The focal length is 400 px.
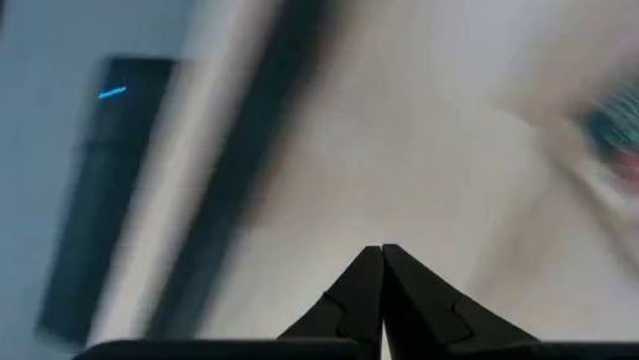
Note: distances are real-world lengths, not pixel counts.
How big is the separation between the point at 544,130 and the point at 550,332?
77 millimetres

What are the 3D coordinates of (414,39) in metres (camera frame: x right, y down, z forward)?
(0.034, -0.050, 0.140)

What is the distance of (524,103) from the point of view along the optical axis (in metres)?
0.135

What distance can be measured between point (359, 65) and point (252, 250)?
8.4 cm

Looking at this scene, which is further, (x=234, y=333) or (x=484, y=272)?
(x=234, y=333)

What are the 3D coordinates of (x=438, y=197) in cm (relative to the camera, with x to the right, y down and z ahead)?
(4.5, 0.7, 14.5)

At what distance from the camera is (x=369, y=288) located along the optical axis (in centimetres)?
7.7

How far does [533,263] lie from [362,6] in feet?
0.370

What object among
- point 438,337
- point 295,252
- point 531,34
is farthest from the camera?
point 295,252

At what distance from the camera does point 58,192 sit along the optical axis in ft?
0.613

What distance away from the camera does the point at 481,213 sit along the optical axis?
14.3 cm

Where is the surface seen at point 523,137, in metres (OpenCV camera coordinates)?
(0.073, -0.015, 0.136)

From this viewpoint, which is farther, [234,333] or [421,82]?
[234,333]

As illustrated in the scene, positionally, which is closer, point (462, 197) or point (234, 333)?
point (462, 197)

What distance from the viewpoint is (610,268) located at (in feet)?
0.444

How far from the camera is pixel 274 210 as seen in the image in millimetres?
160

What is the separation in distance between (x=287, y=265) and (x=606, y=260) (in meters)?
0.121

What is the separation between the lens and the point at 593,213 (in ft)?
0.440

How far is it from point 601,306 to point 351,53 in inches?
5.20

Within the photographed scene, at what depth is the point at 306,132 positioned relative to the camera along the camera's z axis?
153 millimetres

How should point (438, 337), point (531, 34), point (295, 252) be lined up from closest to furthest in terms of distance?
point (438, 337)
point (531, 34)
point (295, 252)

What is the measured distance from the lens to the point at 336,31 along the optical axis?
14.5cm

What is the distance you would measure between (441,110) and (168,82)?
0.108 m
